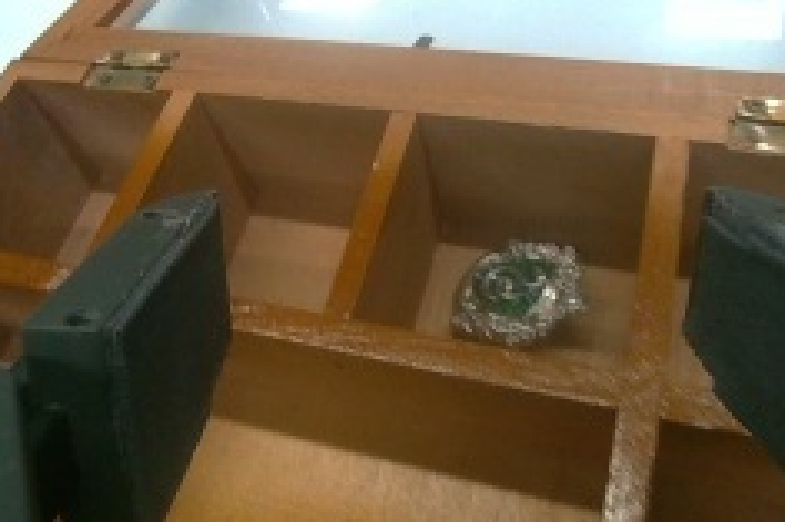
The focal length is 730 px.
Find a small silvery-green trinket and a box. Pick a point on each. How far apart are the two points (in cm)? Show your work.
Small silvery-green trinket: at (517, 290), depth ≈ 18.8 cm
Box: at (370, 500), depth ≈ 18.1 cm
Gap in the image plane ≈ 6.4 cm
Depth gap = 18.8 − 18.1 = 0.7 cm
Distance = √(gap in the image plane² + depth gap²) = √(6.4² + 0.7²) = 6.4 cm
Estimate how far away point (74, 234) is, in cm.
24.1
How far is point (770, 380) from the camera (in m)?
0.086
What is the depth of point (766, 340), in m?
0.086
